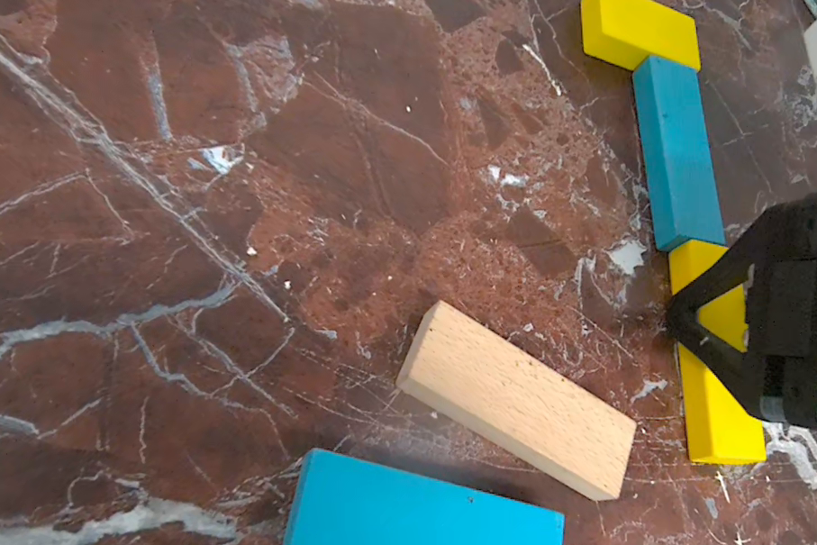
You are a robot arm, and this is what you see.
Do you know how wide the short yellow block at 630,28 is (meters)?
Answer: 0.034 meters
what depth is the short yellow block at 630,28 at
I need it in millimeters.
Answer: 289 millimeters
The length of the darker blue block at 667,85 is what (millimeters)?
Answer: 87 millimeters
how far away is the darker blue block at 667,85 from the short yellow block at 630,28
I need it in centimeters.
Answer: 3.1 centimeters
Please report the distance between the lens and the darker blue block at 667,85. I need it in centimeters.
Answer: 29.0 centimeters
